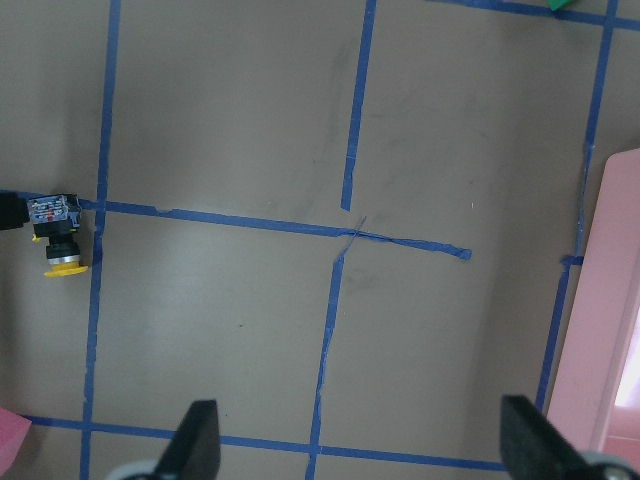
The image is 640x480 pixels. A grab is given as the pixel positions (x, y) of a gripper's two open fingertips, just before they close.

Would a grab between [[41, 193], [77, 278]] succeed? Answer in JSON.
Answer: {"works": true}

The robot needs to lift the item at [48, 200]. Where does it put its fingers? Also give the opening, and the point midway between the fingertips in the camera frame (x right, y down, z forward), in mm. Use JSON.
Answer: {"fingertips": [[50, 191], [69, 277]], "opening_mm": 86, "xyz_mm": [-256, -7, 454]}

